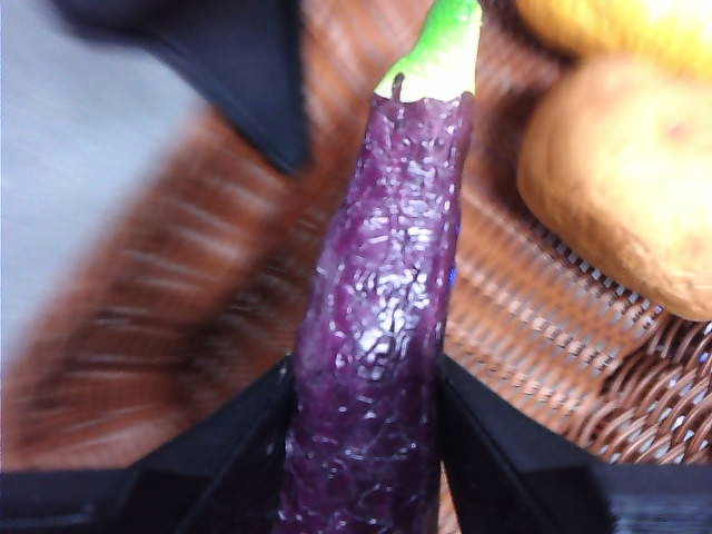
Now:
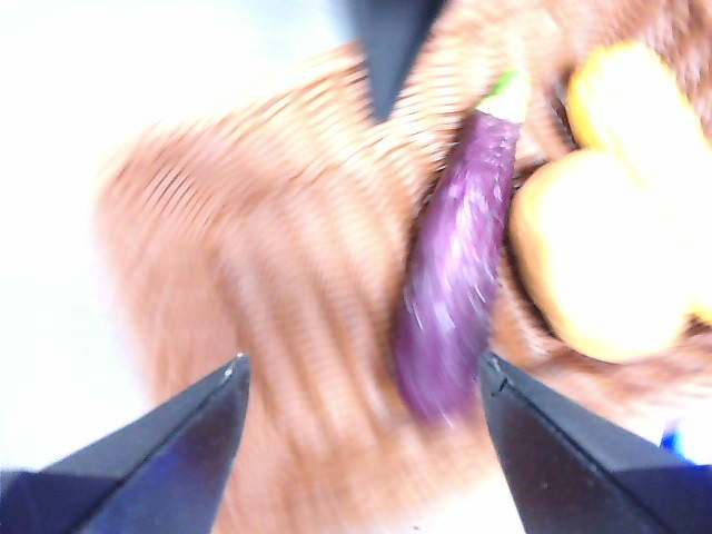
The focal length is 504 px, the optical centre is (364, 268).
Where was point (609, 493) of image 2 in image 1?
on the gripper
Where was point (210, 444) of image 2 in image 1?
on the gripper
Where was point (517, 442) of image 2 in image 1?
on the gripper
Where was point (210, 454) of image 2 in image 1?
on the gripper
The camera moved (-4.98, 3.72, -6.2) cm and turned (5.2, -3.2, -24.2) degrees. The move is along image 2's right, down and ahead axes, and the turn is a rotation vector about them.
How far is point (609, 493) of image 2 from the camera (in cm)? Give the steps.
Match in image 1: it moves with the camera, so can't triangulate
Depth ≈ 5.4 cm
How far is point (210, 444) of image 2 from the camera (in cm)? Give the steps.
Match in image 1: it moves with the camera, so can't triangulate
Depth ≈ 8.8 cm
